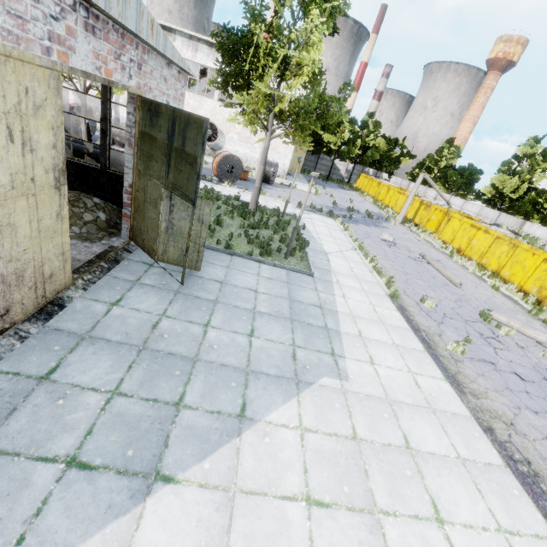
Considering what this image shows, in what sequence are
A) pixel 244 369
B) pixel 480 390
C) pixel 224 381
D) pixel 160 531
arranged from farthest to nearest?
pixel 480 390 > pixel 244 369 > pixel 224 381 > pixel 160 531

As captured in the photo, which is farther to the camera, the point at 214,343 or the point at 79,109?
the point at 79,109

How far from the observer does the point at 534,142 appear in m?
28.0

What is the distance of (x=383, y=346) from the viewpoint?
24.0 feet

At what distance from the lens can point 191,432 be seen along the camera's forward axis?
3.97 meters

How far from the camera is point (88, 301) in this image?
570cm

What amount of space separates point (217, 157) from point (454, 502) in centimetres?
2036

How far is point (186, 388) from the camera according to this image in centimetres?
457

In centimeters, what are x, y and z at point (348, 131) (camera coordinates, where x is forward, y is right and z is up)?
(4209, 1151, 2190)

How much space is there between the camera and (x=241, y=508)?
3.35 metres

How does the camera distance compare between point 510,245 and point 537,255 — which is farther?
point 510,245

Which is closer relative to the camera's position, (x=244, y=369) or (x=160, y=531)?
(x=160, y=531)

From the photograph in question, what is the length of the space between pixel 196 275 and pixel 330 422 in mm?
5069

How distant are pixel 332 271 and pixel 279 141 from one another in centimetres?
2319

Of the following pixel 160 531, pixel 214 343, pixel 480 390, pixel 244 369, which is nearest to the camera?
pixel 160 531

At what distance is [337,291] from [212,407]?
6.22 m

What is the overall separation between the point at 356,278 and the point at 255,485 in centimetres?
869

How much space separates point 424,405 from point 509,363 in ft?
15.7

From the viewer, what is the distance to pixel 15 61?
3455 mm

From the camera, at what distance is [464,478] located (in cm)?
457

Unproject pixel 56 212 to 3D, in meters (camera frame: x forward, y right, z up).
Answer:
(4.85, -3.84, 1.08)

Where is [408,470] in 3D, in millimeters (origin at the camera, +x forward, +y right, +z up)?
(4402, 2167, -3171)

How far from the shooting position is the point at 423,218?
89.0 ft
